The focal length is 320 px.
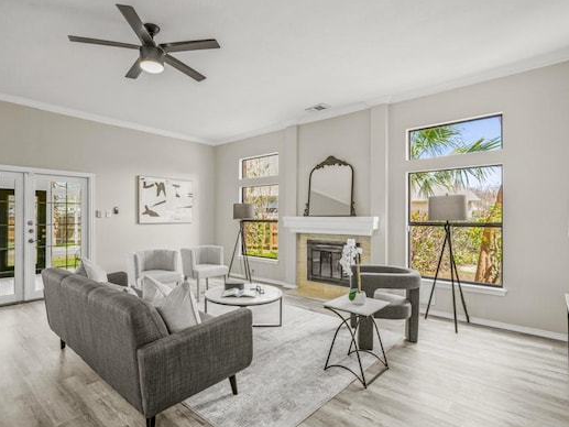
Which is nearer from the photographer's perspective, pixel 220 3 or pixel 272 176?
pixel 220 3

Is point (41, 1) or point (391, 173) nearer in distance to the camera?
point (41, 1)

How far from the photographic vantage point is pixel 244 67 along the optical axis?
360 cm

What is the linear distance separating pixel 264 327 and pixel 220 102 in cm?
319

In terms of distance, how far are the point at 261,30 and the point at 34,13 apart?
187 cm

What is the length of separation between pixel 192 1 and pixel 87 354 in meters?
2.78

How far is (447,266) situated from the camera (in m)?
4.32

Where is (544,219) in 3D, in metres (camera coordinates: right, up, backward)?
(2.75, -0.06, -3.65)

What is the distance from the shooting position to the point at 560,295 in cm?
357

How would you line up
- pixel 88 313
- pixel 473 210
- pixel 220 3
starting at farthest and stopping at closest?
pixel 473 210, pixel 220 3, pixel 88 313

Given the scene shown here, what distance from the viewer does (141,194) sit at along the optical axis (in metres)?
5.66

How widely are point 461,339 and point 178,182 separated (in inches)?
206

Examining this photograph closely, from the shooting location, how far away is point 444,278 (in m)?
4.33

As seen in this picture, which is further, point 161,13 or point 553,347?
point 553,347

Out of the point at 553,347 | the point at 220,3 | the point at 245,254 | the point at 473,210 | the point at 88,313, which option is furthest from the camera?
the point at 245,254

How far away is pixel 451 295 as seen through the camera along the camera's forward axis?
4225mm

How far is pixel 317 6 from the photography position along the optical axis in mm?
2590

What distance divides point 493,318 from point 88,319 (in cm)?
421

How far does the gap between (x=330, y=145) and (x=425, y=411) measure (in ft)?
12.8

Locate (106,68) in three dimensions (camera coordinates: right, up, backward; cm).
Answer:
(-202, 163, -349)

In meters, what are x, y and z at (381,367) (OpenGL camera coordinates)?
(0.82, -1.31, -2.82)

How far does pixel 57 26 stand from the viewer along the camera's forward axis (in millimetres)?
2677

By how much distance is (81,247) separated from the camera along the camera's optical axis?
4977 millimetres
